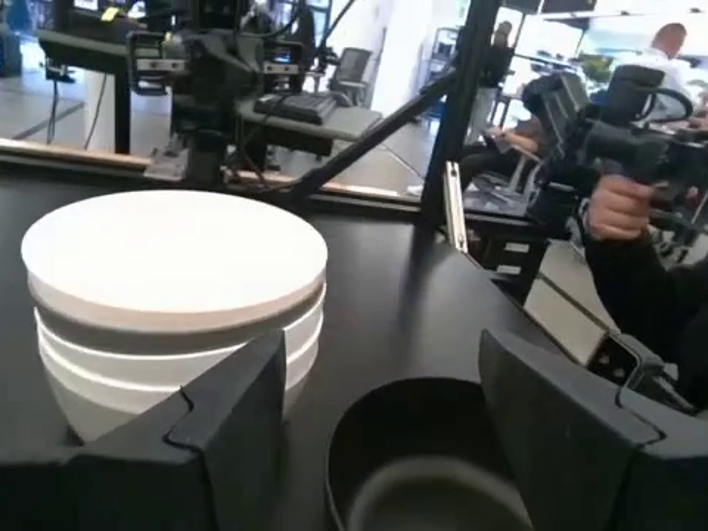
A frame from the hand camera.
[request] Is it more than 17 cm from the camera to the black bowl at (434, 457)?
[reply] yes
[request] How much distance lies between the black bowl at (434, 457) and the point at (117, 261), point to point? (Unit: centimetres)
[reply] 22 cm
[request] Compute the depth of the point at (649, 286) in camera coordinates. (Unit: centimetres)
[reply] 79 cm
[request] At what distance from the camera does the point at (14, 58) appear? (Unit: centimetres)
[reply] 449 cm
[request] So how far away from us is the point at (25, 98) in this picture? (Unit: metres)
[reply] 4.28 m
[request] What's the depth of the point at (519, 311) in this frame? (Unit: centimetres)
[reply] 56 cm
